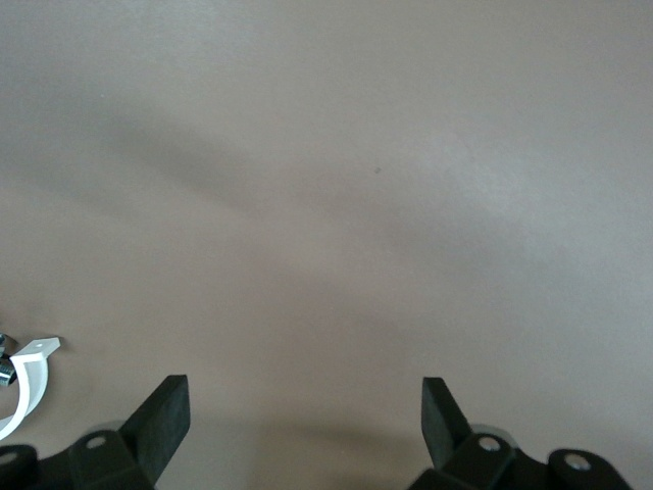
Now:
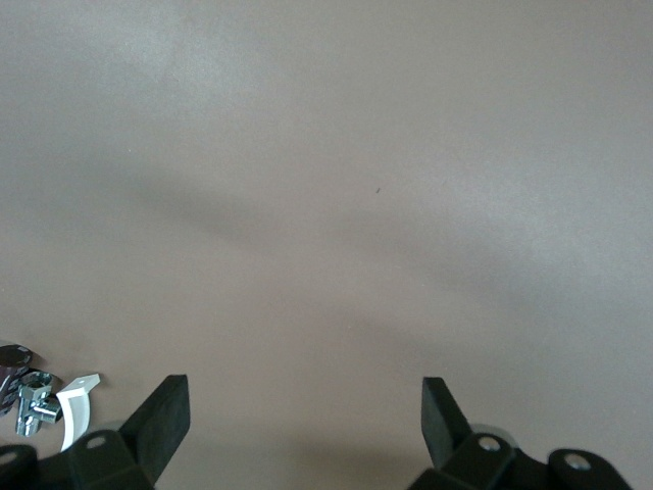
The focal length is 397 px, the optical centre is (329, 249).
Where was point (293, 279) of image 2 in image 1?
[277, 255]
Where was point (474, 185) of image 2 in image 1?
[478, 175]
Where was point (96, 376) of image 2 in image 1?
[56, 340]
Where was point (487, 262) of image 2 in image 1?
[478, 255]
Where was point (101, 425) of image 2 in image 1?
[60, 388]
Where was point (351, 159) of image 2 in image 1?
[353, 133]
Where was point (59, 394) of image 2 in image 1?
[14, 358]
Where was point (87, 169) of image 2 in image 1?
[50, 112]
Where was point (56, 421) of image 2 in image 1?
[9, 383]
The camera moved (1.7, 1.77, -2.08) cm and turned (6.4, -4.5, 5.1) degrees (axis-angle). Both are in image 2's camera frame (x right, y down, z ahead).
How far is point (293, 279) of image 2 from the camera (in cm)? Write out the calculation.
Same point in image 1: (277, 255)
Lens distortion: small
Without the rotation = (277, 255) rotated by (-6.4, 4.5, -5.1) degrees = (311, 303)
Shift in y = 303 - 279 = 24 px
Pixels from centre = 303 - 249 = 54 px
Depth = (focal length * move down - pixels from centre * move ahead) / shift = (397 * 1.77 - 54 * (-2.08)) / 24 = (702.69 - (-112.32)) / 24 = 815.01 / 24 = 34.0 cm
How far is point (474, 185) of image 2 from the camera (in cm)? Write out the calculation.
Same point in image 1: (478, 175)
Lens distortion: small
Without the rotation = (478, 175) rotated by (-6.4, 4.5, -5.1) degrees = (506, 204)
Shift in x = 506 - 474 = 32 px
Pixels from centre = 506 - 329 = 177 px
Depth = (focal length * move right - pixels from centre * move ahead) / shift = (397 * 1.7 - 177 * (-2.08)) / 32 = (674.9 - (-368.16)) / 32 = 1043.06 / 32 = 32.6 cm
